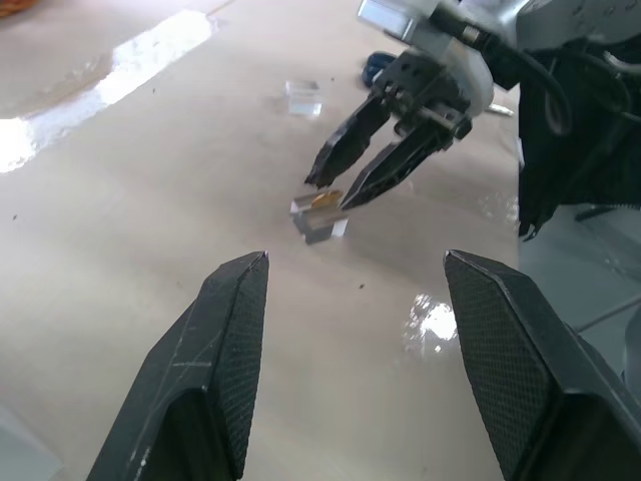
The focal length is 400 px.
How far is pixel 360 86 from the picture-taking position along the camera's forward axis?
1.334ft

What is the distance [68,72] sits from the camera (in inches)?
12.92

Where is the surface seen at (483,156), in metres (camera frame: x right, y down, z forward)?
(0.149, -0.076, 0.361)

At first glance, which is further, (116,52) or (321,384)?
(116,52)

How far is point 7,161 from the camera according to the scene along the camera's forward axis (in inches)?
9.73

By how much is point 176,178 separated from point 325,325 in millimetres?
141

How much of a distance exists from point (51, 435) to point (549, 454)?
172mm

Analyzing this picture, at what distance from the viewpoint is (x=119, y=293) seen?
19.8cm

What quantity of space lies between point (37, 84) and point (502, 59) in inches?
13.35

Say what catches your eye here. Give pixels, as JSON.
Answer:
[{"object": "small clear plastic block", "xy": [321, 219]}]

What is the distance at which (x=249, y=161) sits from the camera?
0.293 meters

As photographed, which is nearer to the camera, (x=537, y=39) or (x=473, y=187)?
(x=537, y=39)

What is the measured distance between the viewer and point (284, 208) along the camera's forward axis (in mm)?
264

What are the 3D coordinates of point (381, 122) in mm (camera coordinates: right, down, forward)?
(39, -77, 261)

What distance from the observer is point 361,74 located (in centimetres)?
42.4

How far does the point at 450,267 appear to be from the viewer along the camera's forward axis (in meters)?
0.100

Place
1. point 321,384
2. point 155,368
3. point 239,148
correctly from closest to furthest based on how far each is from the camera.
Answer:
point 155,368 → point 321,384 → point 239,148

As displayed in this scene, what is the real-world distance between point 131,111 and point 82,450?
0.247 m
